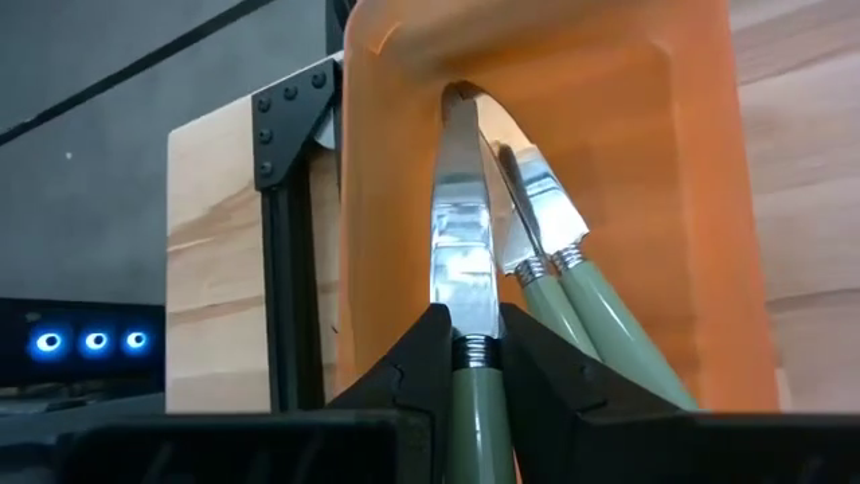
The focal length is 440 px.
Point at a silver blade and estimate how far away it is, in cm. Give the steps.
Location: (464, 291)
Endpoints: (432, 220), (490, 217)
Size in pixels = √((490 - 432)² + (220 - 217)²) = 58 px
True size ≈ 1.4 cm
Depth = focal length · true size / size in pixels = 440 · 1.4 / 58 = 10.6 cm
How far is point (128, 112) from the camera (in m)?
1.872
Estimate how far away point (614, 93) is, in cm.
18.9
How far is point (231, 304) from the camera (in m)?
0.273
